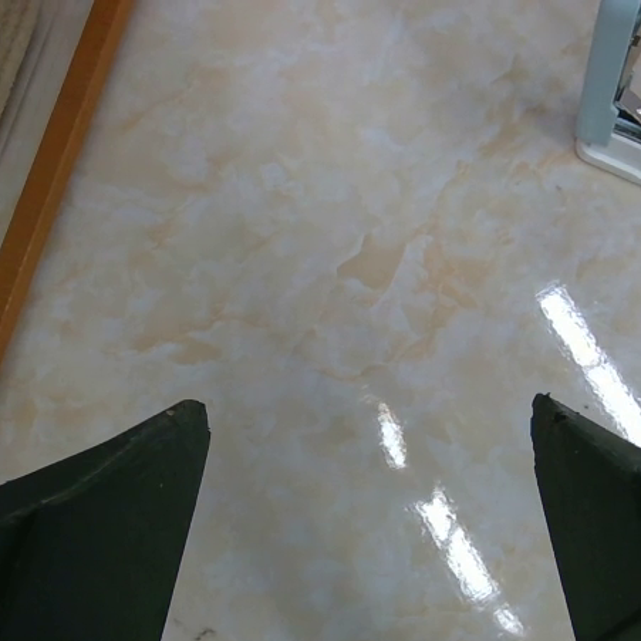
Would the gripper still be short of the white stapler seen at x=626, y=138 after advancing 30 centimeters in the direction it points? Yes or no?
no
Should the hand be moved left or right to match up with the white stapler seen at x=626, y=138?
right
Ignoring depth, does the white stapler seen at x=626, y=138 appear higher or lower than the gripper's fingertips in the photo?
higher
